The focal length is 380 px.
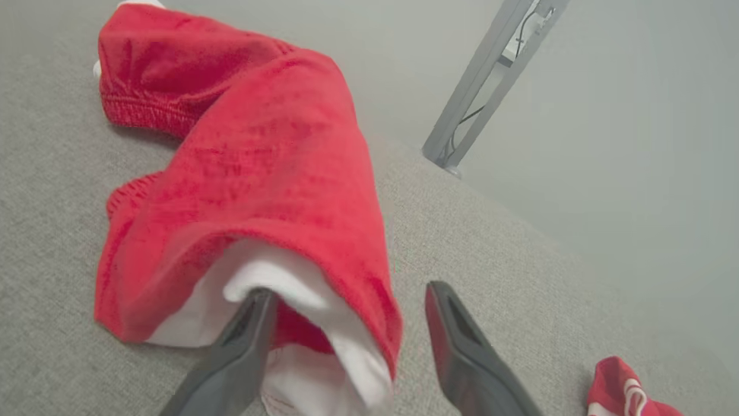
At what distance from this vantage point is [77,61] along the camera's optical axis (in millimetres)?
255

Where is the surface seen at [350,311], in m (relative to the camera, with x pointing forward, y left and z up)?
(0.095, 0.005, -0.026)

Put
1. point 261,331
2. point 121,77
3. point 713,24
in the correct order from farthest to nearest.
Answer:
1. point 713,24
2. point 121,77
3. point 261,331

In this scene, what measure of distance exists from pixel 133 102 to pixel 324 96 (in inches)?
4.65

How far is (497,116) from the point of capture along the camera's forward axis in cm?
61.9

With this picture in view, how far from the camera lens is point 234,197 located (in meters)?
0.138

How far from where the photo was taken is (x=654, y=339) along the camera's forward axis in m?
0.324

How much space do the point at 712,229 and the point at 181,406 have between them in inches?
29.14

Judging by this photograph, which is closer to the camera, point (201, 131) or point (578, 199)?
point (201, 131)

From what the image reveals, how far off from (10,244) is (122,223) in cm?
5.3

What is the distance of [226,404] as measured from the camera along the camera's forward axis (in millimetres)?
68

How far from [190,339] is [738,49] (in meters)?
0.658

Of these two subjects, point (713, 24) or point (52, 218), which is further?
point (713, 24)

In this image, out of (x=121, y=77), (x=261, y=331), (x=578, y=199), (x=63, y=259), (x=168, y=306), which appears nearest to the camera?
(x=261, y=331)

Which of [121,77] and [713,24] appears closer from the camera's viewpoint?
[121,77]

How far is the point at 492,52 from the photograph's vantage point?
1.895ft

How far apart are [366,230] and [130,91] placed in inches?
6.81

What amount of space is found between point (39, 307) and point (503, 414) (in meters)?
0.171

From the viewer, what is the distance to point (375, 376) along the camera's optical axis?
97 mm

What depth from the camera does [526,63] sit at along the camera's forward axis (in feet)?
1.868

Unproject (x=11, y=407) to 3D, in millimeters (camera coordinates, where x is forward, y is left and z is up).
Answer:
(115, 124, -69)

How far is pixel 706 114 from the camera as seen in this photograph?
1.686 feet

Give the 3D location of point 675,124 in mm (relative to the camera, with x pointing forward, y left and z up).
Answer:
(532, -412, 112)
